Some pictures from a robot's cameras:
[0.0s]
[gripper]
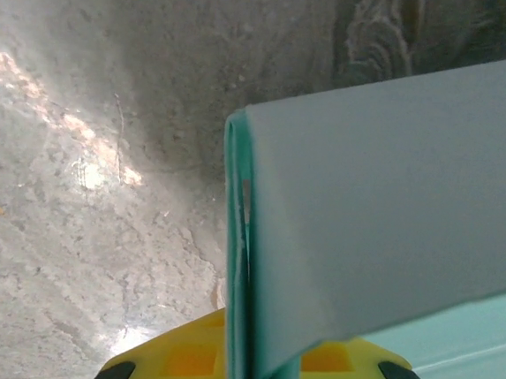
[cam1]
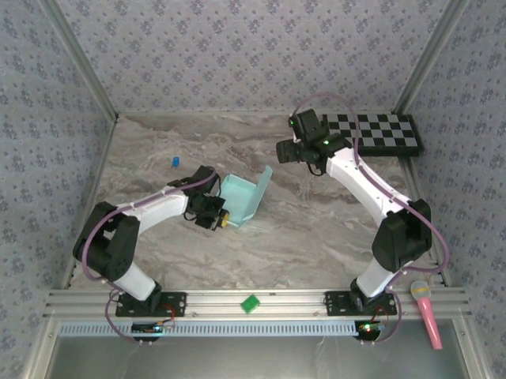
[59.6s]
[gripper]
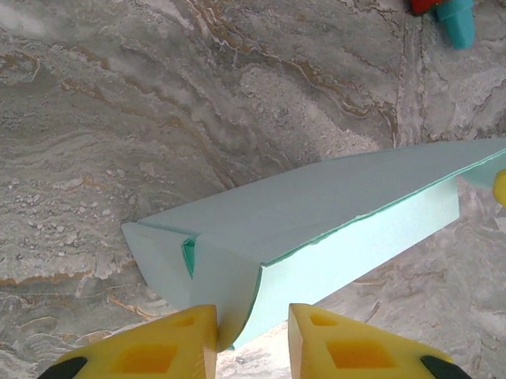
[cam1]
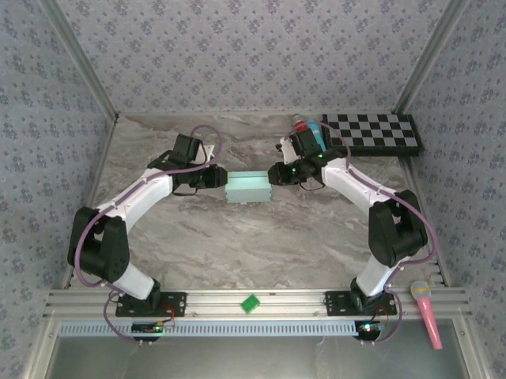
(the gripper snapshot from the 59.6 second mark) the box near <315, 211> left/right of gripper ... right
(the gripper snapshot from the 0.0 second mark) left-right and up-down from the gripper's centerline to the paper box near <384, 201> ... 2.0 cm to the right / 4.8 cm up
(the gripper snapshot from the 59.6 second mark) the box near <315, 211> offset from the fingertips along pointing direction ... 3.7 cm
